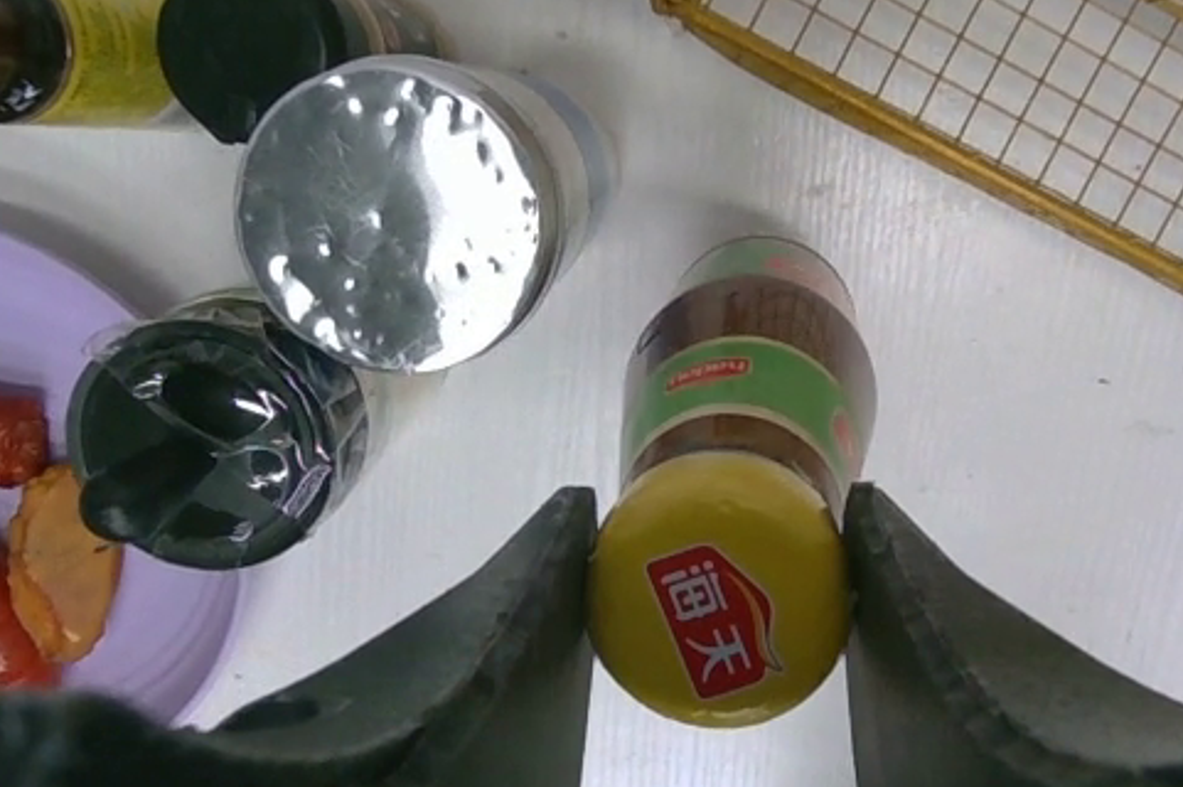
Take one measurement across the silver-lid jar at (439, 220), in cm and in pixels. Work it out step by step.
Actual size ≈ 5.7 cm
Endpoints: (273, 109), (547, 292)
Size in pixels = √((547 − 273)² + (292 − 109)²) = 329 px
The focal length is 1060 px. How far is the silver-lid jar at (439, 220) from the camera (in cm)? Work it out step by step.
Depth = focal length × actual size ÷ size in pixels = 1060 × 5.7 ÷ 329 = 18.4 cm
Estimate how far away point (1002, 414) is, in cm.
35.9
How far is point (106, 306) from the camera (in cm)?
32.1
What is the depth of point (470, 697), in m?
0.08
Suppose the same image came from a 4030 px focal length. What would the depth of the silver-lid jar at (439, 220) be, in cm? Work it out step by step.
Depth = focal length × actual size ÷ size in pixels = 4030 × 5.7 ÷ 329 = 69.8 cm
